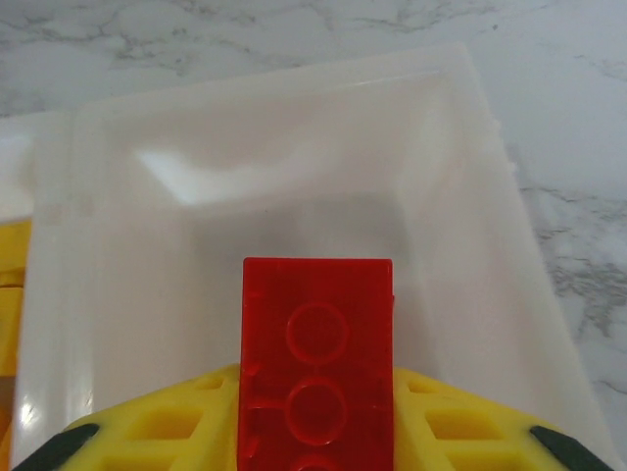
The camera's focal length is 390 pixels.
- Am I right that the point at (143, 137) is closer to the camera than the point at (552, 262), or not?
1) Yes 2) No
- 1
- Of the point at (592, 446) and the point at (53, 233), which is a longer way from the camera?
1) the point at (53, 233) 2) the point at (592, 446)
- 1
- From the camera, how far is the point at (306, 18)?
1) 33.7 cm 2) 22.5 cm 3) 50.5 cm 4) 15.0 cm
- 2
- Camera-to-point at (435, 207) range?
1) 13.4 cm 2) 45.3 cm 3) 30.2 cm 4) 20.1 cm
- 1
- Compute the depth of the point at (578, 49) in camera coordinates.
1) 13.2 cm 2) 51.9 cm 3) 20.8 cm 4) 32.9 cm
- 3
